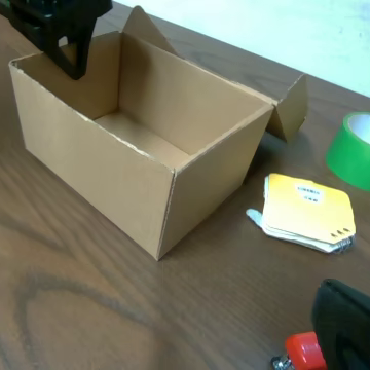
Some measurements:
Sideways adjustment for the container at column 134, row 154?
0.013 m left
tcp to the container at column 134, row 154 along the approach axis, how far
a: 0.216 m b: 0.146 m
b
